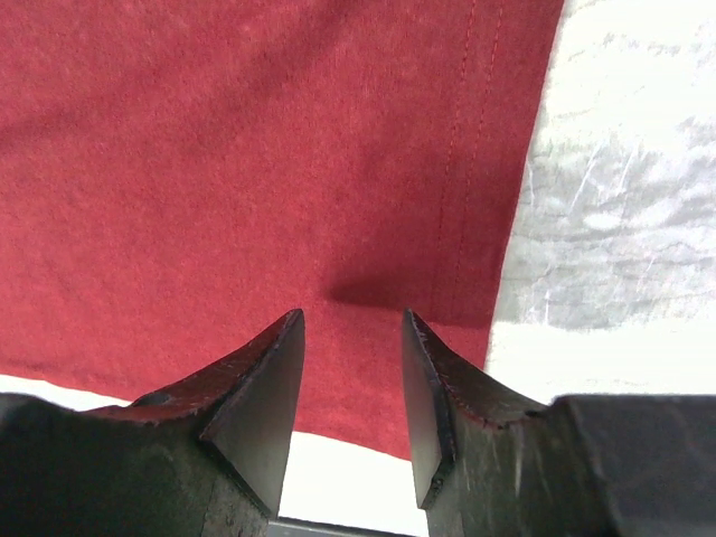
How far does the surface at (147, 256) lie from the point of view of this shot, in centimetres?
It's about 17.0 centimetres away.
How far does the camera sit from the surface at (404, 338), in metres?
0.134 metres.
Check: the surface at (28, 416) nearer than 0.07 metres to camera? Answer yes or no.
yes
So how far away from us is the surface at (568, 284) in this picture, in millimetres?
The camera is 143 millimetres from the surface at (568, 284).
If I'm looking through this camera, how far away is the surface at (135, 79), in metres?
I'd estimate 0.133 metres.
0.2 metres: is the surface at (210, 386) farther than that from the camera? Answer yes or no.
no
